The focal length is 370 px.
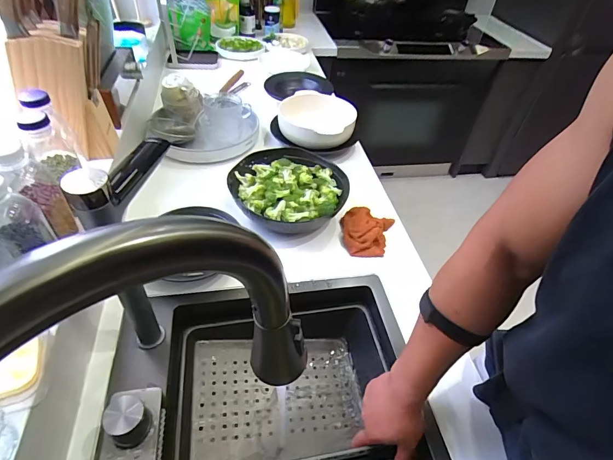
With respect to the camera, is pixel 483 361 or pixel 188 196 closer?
pixel 483 361

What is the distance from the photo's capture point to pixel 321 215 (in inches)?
29.23

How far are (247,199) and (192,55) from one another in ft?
2.991

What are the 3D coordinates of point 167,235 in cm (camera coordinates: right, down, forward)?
(-6.0, 0.2, 15.9)

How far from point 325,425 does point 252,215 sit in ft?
1.314

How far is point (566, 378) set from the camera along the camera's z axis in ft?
0.925

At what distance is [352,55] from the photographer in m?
1.726

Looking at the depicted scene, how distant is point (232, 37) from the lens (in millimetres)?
1528

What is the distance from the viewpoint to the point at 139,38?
111.2cm

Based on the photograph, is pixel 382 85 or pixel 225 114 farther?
pixel 382 85

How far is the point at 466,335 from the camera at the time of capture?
422mm

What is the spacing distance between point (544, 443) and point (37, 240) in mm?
612

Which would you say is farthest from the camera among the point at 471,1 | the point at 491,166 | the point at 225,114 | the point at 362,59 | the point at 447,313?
the point at 491,166

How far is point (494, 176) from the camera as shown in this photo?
96.48 inches

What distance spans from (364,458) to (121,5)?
151.4cm

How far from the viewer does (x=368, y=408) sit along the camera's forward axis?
538mm

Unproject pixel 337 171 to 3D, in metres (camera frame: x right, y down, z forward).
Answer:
(0.072, -0.135, 0.846)

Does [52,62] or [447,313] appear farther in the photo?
[52,62]

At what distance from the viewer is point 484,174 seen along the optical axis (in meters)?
2.457

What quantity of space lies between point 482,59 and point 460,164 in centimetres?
71.8

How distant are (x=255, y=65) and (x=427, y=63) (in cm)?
85.9

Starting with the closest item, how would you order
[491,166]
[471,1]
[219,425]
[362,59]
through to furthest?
[219,425] < [362,59] < [471,1] < [491,166]

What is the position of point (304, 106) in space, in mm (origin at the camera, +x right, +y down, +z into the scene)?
(-7, -347, 1027)
